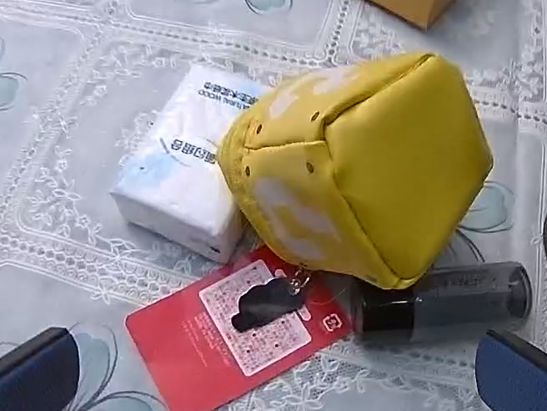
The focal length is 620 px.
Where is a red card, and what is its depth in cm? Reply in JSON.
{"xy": [233, 340], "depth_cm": 24.3}
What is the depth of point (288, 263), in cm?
26.0
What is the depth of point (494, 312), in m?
0.233
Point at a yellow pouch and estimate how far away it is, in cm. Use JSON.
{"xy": [363, 169], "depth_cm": 18.7}
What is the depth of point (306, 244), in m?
0.215
